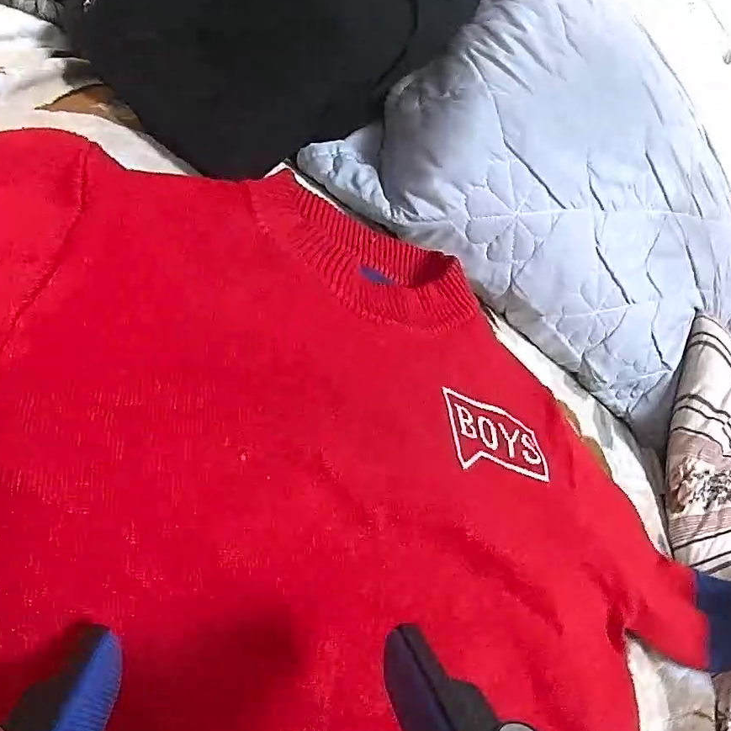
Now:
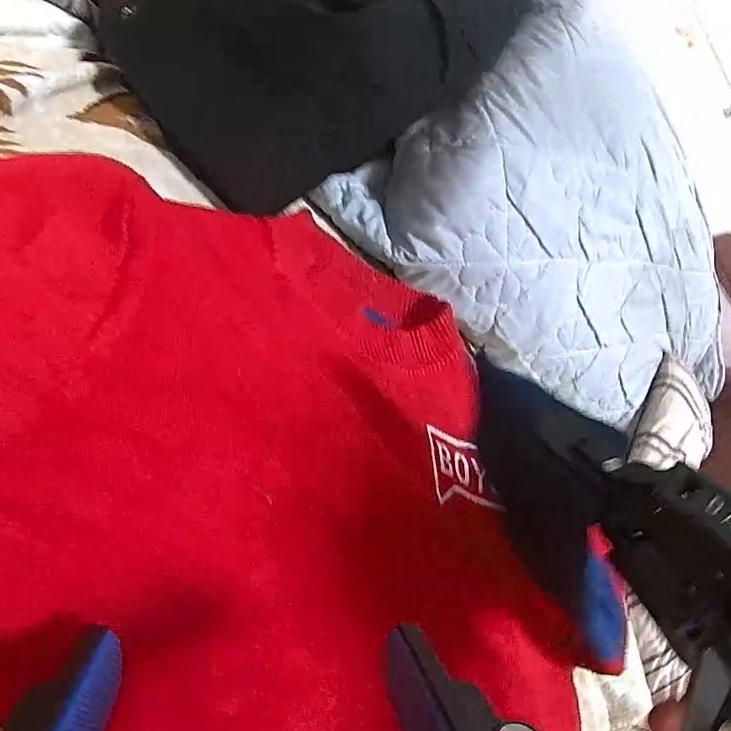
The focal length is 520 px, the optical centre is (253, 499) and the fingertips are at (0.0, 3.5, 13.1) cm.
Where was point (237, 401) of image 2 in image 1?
[216, 366]
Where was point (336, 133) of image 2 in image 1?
[309, 91]
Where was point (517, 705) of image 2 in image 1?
[563, 689]
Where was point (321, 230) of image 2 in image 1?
[309, 192]
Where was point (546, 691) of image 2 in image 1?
[597, 674]
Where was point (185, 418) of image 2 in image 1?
[154, 384]
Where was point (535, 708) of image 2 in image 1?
[584, 693]
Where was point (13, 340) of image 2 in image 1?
out of view
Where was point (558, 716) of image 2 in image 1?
[613, 701]
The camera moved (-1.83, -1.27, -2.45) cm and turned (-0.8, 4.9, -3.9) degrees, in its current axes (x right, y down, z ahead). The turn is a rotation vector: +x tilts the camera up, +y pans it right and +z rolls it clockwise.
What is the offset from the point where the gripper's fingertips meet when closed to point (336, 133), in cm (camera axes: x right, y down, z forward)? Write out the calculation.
Same point in image 1: (309, 91)
Lens distortion: too large to triangulate
Depth by eye ≈ 23.8 cm
Right of the camera ≈ 4.7 cm
Down from the camera ≈ -20.7 cm
Offset = (right, down, depth) - fingertips = (4.7, -20.7, 23.8) - (0.0, 3.5, 13.1) = (4.7, -24.2, 10.7) cm
Between the fingers? no
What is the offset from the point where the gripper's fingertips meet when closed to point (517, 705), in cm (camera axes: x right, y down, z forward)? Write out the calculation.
Same point in image 1: (563, 689)
Lens distortion: too large to triangulate
Depth by eye ≈ 23.7 cm
Right of the camera ≈ 14.2 cm
Down from the camera ≈ 11.1 cm
Offset = (right, down, depth) - fingertips = (14.2, 11.1, 23.7) - (0.0, 3.5, 13.1) = (14.2, 7.6, 10.6) cm
Between the fingers? no
